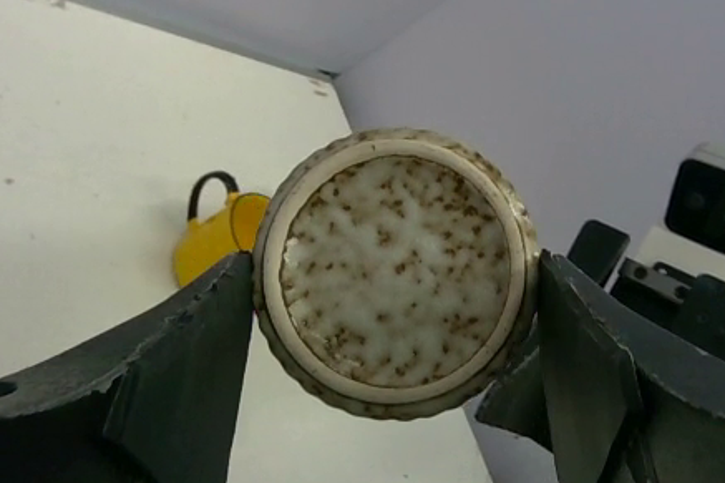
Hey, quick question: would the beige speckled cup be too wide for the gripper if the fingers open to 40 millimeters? yes
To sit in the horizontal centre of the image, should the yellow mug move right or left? right
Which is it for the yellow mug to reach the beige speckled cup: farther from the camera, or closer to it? closer
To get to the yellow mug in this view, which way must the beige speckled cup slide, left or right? left
